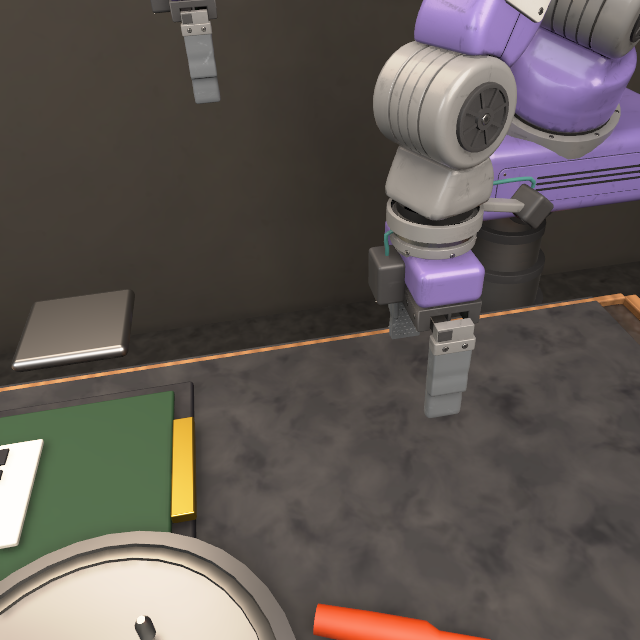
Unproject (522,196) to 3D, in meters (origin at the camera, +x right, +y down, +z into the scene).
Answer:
(0.157, -0.096, 0.454)

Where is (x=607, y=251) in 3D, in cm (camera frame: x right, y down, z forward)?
(103.0, -24.5, 210.2)

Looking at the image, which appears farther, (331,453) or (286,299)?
(286,299)

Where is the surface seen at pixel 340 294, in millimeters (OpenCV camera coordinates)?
(70, -87, 2001)

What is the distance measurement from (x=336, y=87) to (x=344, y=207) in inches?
14.15

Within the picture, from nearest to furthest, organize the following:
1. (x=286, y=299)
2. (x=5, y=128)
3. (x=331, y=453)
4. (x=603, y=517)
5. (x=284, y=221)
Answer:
(x=603, y=517)
(x=331, y=453)
(x=5, y=128)
(x=284, y=221)
(x=286, y=299)

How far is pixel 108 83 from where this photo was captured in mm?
1478

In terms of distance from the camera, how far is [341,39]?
4.974 ft

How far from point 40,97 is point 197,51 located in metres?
1.04

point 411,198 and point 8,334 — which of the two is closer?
point 411,198

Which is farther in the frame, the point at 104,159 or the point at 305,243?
the point at 305,243

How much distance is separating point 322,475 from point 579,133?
500 millimetres

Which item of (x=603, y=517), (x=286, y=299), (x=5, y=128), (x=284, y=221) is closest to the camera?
(x=603, y=517)

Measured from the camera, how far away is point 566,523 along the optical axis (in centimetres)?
51.8

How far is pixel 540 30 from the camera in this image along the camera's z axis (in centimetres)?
65.5

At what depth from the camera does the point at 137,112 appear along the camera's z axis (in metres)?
1.53

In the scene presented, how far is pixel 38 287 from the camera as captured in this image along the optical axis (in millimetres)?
1781

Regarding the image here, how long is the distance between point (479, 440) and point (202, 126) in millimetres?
1272

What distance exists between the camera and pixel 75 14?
4.519 ft

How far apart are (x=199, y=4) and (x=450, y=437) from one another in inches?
20.79

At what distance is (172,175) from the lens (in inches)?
64.92

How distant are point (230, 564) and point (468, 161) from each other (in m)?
0.36

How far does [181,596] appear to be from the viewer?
45.9cm
